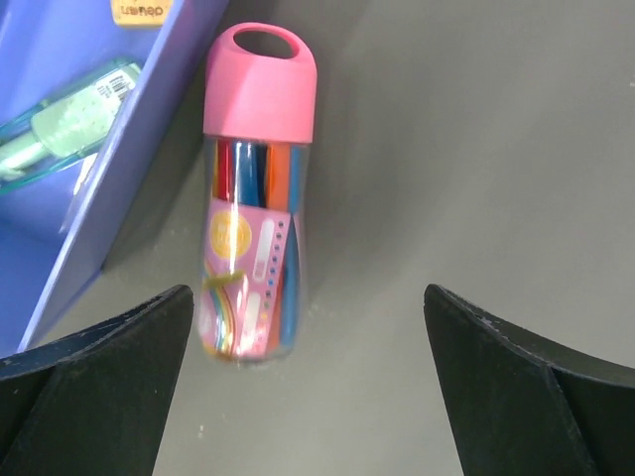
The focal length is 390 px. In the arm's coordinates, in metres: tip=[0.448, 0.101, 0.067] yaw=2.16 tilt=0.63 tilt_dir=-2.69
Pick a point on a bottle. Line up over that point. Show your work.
Bottle: pixel (66, 126)
Where the gripper would land: (304, 280)
Error right in the image ≈ -0.093 m
Error up in the image ≈ 0.062 m
Image right, in the arm's axes = (cos(yaw), sin(yaw)) = (cos(2.16), sin(2.16)) = (-0.556, 0.831)
Image up, in the arm's axes = (-sin(yaw), cos(yaw)) = (-0.831, -0.556)
Move = error right × image right + error up × image up = -0.093 × (-0.556, 0.831) + 0.062 × (-0.831, -0.556) = (0.000, -0.112) m
Target = tip + move = (0.448, 0.101) + (0.000, -0.112) = (0.448, -0.011) m
Distance to move = √(0.000² + (-0.112)²) = 0.112 m
Lined up to begin with (within 0.02 m)? 0.112 ≥ 0.02, so no
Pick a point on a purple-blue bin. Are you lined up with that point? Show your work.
Purple-blue bin: pixel (61, 222)
Where the gripper would land: (304, 280)
Error right in the image ≈ -0.109 m
Error up in the image ≈ 0.020 m
Image right, in the arm's axes = (cos(yaw), sin(yaw)) = (cos(2.16), sin(2.16)) = (-0.556, 0.831)
Image up, in the arm's axes = (-sin(yaw), cos(yaw)) = (-0.831, -0.556)
Move = error right × image right + error up × image up = -0.109 × (-0.556, 0.831) + 0.020 × (-0.831, -0.556) = (0.044, -0.102) m
Target = tip + move = (0.448, 0.101) + (0.044, -0.102) = (0.492, -0.001) m
Distance to move = √(0.044² + (-0.102)²) = 0.111 m
Lined up (within 0.02 m)? 0.111 ≥ 0.02, so no
